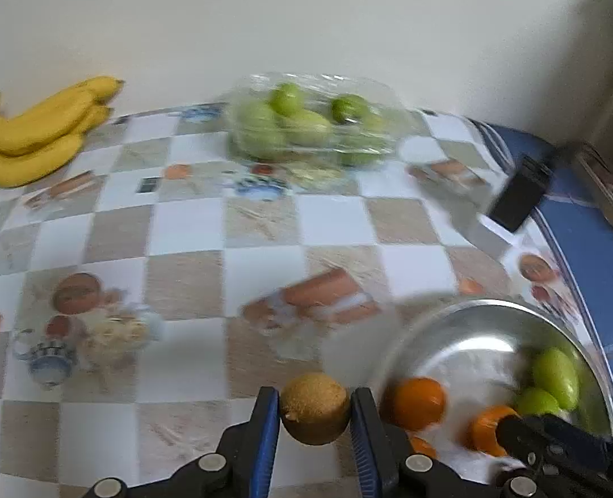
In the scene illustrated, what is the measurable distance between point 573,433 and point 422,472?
0.14 metres

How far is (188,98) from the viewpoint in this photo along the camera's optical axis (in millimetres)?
433

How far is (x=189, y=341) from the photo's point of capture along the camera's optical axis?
236 millimetres

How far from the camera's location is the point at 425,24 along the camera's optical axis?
1.257 ft

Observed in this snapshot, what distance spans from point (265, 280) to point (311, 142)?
0.488 feet

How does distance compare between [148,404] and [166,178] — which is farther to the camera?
[166,178]

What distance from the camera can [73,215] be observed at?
300 millimetres

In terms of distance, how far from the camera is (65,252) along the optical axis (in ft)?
0.90

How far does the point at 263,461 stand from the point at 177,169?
33.4cm

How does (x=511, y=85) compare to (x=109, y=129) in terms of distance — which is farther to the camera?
(x=511, y=85)

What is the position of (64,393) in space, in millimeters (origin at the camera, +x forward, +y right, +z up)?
(199, -183, -99)

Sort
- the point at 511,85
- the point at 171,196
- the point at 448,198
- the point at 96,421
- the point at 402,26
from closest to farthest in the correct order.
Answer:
the point at 96,421, the point at 171,196, the point at 448,198, the point at 402,26, the point at 511,85

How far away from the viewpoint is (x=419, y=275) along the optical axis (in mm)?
292

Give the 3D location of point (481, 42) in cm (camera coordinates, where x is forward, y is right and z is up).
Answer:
(39.9, 24.8, 31.4)

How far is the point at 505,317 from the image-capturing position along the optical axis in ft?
0.81

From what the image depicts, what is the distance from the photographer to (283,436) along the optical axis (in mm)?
202

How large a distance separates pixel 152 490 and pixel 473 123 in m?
0.58

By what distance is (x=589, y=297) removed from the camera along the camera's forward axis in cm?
30.3

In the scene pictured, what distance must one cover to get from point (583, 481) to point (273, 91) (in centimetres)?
43.9

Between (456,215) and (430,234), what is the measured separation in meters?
0.05

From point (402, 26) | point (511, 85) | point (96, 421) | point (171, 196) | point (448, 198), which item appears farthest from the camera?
point (511, 85)

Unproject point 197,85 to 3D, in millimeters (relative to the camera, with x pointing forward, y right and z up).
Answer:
(420, -145, 226)

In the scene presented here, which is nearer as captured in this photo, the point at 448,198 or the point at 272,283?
the point at 272,283
